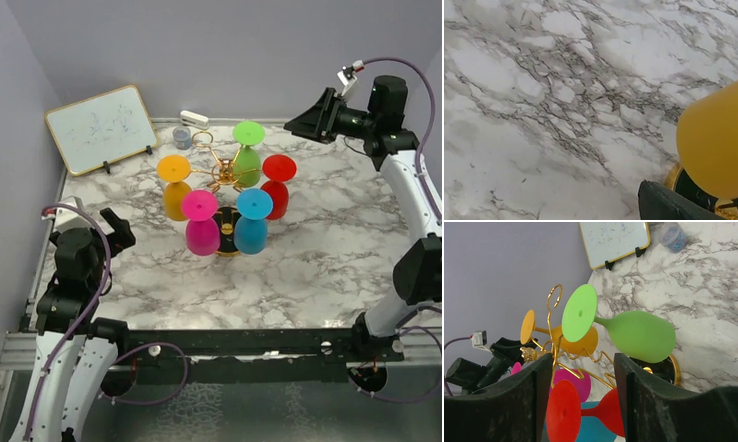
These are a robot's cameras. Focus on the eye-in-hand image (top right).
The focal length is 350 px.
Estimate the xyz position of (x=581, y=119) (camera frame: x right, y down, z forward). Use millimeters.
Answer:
(-12, 12, 416)

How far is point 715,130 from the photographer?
247mm

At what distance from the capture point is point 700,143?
25.8 centimetres

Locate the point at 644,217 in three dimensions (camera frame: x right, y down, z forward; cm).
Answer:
(2.2, 4.4, 14.2)

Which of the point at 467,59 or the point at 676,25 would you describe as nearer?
the point at 467,59

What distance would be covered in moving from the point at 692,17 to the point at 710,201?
0.287 meters

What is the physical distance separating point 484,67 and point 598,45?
0.155m

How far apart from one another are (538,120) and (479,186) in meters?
0.099

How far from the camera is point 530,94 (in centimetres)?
40.1

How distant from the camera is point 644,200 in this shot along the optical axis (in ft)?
0.468

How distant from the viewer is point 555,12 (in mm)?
461

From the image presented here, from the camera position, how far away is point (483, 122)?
0.364 m

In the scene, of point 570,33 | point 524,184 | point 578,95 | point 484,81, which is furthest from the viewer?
point 570,33

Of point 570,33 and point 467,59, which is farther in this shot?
point 570,33

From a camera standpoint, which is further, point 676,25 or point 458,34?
point 676,25

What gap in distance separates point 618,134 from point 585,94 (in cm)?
6.2

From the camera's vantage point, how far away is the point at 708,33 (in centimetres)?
56.8

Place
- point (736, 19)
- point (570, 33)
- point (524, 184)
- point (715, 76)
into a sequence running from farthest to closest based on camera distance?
1. point (736, 19)
2. point (715, 76)
3. point (570, 33)
4. point (524, 184)

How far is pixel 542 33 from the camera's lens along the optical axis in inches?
17.34

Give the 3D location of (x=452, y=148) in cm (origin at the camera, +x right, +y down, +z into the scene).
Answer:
(-13.9, 3.8, 34.0)

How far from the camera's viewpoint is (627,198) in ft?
1.311

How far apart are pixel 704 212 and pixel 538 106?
12.12 inches

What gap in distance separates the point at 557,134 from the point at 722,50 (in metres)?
0.312
